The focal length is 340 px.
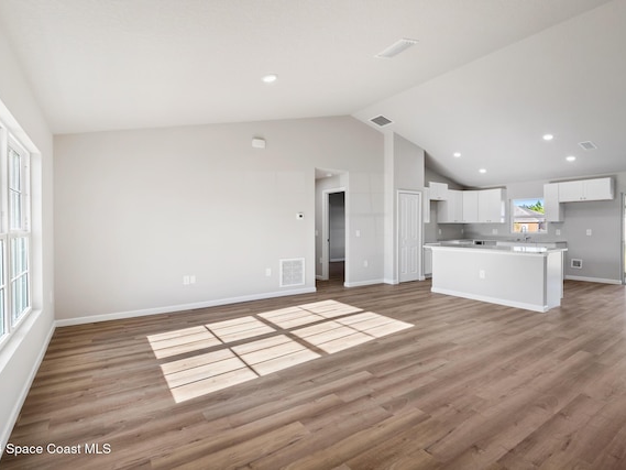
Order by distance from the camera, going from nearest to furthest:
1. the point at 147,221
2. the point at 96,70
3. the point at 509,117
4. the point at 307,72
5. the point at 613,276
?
the point at 96,70 → the point at 307,72 → the point at 147,221 → the point at 509,117 → the point at 613,276

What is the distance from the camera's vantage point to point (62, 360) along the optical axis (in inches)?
127

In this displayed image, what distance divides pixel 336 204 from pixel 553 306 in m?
7.11

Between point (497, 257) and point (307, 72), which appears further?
point (497, 257)

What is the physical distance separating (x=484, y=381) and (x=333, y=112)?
4956 mm

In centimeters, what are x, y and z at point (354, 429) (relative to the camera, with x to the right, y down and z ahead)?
(26, 121, 211)

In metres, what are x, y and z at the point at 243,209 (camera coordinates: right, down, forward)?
(-1.13, -0.41, 5.54)

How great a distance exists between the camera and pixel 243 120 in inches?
213

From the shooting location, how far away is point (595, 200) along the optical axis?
23.7 feet

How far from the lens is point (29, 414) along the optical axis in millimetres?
2309

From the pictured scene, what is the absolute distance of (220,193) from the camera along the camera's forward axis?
5.32 m

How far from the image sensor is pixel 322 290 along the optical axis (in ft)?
21.5

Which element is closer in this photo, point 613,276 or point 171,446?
point 171,446

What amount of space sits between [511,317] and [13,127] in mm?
5643

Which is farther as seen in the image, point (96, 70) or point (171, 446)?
point (96, 70)

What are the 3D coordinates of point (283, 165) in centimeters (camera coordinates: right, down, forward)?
(-52, -121, 595)

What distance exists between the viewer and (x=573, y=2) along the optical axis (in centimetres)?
320

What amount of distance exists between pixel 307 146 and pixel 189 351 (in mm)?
4111

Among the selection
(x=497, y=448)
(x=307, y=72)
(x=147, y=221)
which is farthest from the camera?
(x=147, y=221)

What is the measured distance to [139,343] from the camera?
3651mm

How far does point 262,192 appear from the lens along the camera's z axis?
5724 mm

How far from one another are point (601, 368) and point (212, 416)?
3.29 meters

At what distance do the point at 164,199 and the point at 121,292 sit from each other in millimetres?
1390
